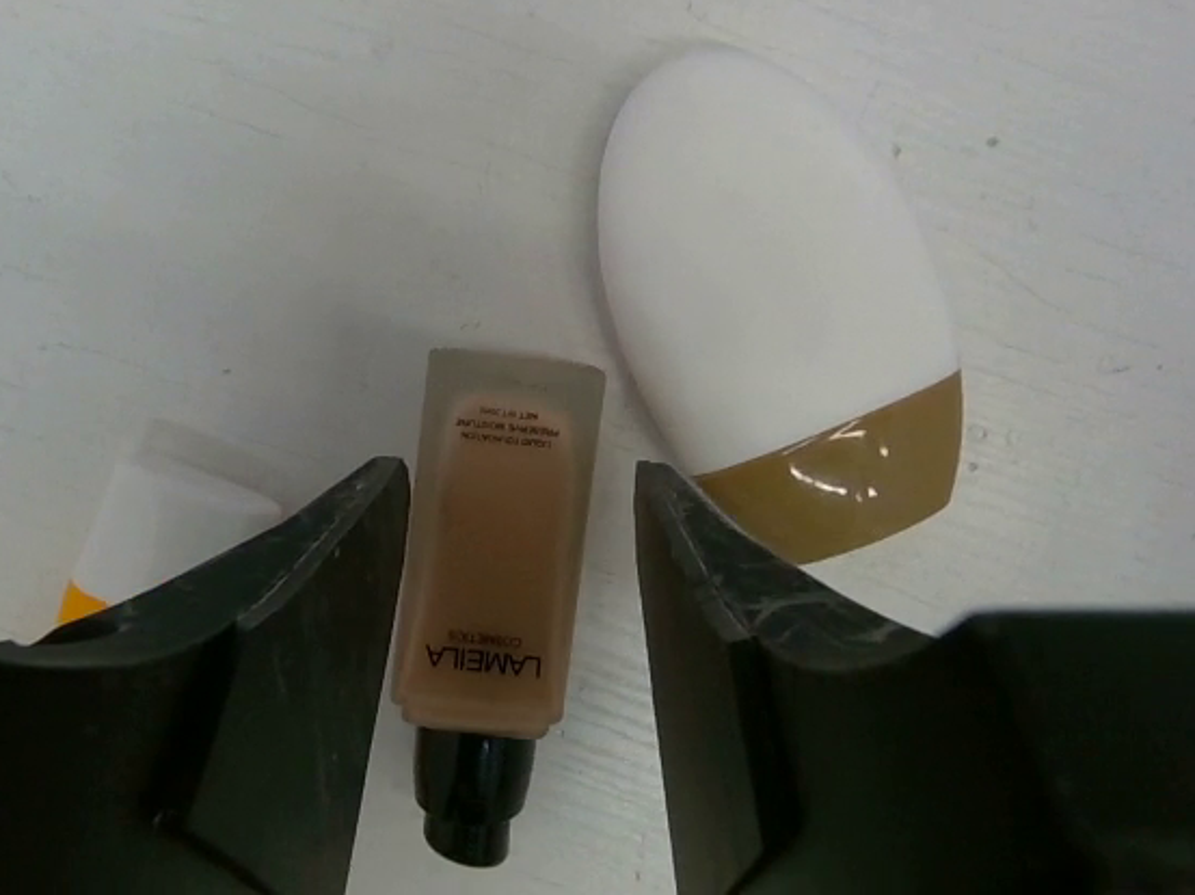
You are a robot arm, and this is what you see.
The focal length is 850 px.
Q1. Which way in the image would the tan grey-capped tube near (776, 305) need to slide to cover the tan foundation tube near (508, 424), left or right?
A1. left

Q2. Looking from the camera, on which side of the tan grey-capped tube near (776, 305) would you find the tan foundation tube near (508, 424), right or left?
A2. left

